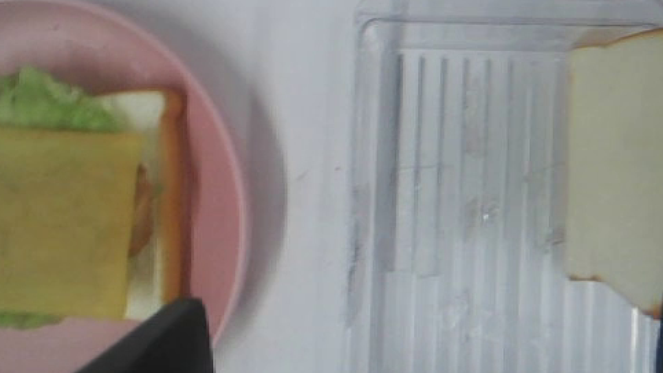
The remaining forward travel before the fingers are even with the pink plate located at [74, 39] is 0.23 meters.
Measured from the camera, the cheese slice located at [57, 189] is 0.31 meters away.
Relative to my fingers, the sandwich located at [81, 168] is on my left.
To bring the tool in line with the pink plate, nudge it left.
